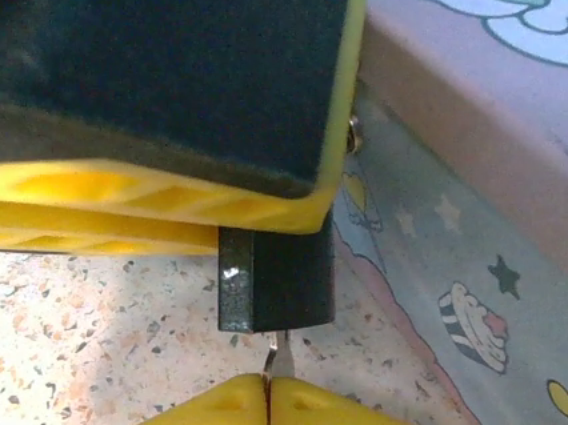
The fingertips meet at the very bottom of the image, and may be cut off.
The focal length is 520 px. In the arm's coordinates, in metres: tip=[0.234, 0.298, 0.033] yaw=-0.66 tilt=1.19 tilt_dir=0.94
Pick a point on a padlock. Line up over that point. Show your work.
Padlock: at (275, 276)
Going straight down, the gripper lands at: (271, 405)
Error right in the picture ≈ 0.002 m
Error up in the picture ≈ 0.014 m
Picture right, in the arm's axes = (cos(yaw), sin(yaw)) = (cos(-0.66), sin(-0.66)) = (0.790, -0.613)
Picture up, in the arm's axes = (-sin(yaw), cos(yaw)) = (0.613, 0.790)
Move = error right * picture right + error up * picture up = 0.002 * (0.790, -0.613) + 0.014 * (0.613, 0.790) = (0.010, 0.010) m
Target = tip + move = (0.234, 0.298) + (0.010, 0.010) = (0.244, 0.308) m
Length of the move = sqrt(0.010^2 + 0.010^2) = 0.014 m
Already lined up (within 0.02 m)? 0.014 < 0.02, so yes
